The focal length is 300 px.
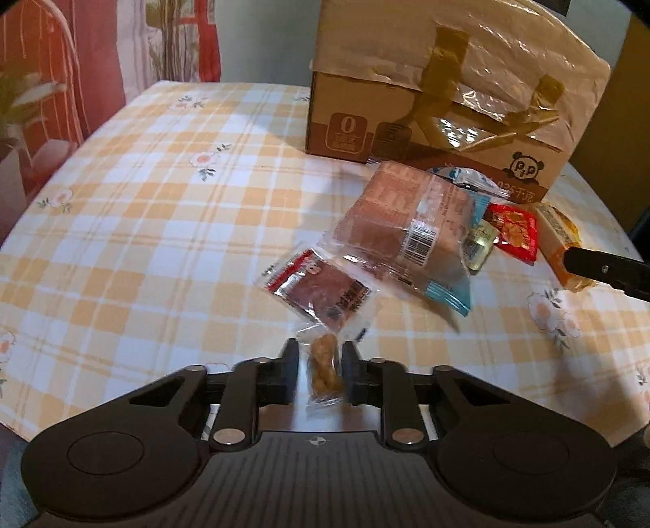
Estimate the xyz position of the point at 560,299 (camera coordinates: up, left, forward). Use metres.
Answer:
(-0.022, -0.226, 0.218)

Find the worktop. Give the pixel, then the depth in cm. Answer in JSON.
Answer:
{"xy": [163, 203], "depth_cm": 23.0}

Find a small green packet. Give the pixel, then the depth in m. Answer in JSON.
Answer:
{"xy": [479, 244], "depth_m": 0.228}

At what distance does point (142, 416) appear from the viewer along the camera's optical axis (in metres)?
0.060

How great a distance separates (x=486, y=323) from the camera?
19.5 cm

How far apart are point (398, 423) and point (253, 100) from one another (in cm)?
43.8

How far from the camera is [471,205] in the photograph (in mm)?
202

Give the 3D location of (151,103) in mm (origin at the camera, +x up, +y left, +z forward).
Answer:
(267, 260, 364)

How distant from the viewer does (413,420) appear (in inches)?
2.57

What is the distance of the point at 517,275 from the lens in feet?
0.748

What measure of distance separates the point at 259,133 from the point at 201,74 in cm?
51.1

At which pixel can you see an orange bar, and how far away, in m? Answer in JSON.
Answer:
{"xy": [563, 240], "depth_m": 0.227}

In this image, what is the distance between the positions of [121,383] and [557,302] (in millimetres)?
346

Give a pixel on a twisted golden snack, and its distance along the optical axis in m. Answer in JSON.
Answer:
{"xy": [324, 368], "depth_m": 0.145}

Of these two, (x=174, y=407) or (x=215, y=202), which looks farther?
(x=215, y=202)

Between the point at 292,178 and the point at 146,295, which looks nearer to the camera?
the point at 146,295

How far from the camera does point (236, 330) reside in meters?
0.173

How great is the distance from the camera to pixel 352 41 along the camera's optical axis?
0.193 meters

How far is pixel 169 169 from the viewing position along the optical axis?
0.258 metres

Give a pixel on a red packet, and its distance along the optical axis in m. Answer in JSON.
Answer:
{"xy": [514, 232], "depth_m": 0.244}

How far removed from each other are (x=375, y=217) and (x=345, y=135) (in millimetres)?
128

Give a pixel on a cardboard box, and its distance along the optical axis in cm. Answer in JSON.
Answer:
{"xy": [447, 94], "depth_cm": 21.4}

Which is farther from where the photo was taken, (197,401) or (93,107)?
(93,107)
